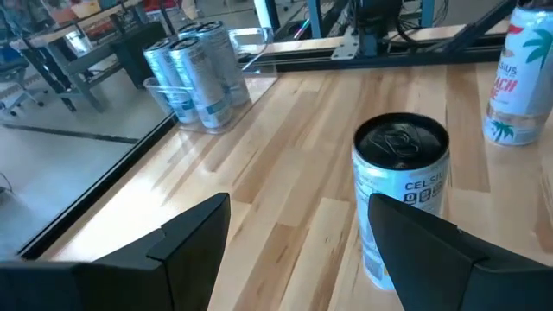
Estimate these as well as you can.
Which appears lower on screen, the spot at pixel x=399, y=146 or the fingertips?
In the image, the fingertips appear lower than the spot at pixel x=399, y=146.

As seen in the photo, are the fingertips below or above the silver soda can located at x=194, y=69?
The fingertips appear below the silver soda can located at x=194, y=69 in the photo.

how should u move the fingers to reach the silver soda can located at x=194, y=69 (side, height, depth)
14.9 cm to the left, 3.6 cm up and 38.2 cm forward to get there.

